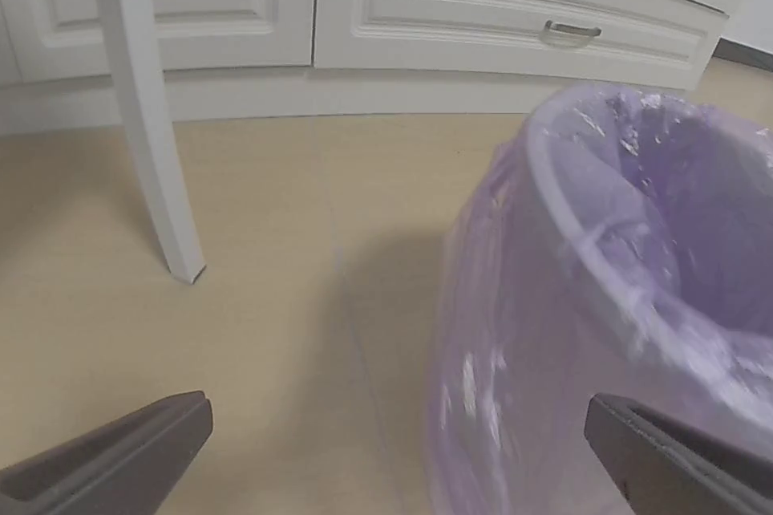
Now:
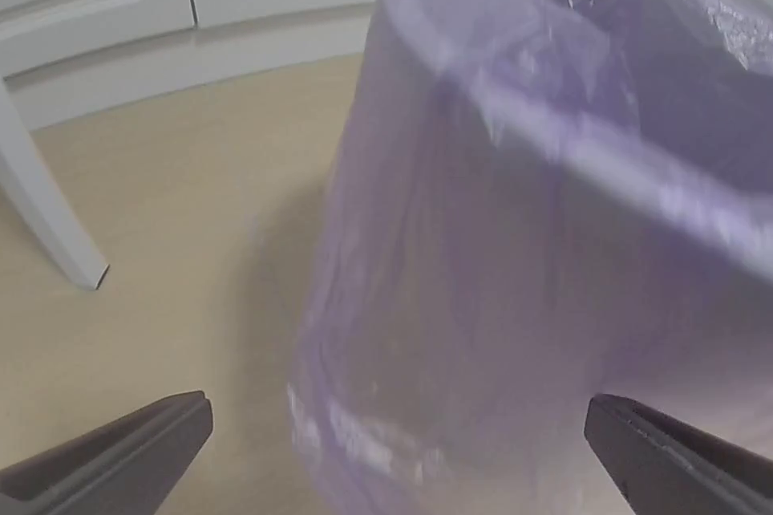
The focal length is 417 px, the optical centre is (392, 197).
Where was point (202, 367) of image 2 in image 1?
[275, 374]
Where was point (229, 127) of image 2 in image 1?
[325, 162]
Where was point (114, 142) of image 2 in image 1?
[218, 153]
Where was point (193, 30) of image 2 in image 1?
[308, 68]
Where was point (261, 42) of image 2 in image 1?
[364, 90]
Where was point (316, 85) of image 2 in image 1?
[406, 138]
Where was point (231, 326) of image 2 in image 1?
[307, 342]
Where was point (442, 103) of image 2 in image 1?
[561, 250]
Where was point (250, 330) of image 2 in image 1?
[323, 349]
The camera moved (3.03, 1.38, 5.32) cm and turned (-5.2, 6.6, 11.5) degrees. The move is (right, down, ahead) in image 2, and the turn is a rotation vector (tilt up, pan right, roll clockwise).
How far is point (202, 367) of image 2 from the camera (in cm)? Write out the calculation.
Match in image 1: (275, 374)
Lens distortion: too large to triangulate
Estimated depth ≈ 26.2 cm
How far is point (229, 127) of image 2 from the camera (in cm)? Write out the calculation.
Match in image 1: (325, 162)
Lens distortion: too large to triangulate
Estimated depth ≈ 46.0 cm
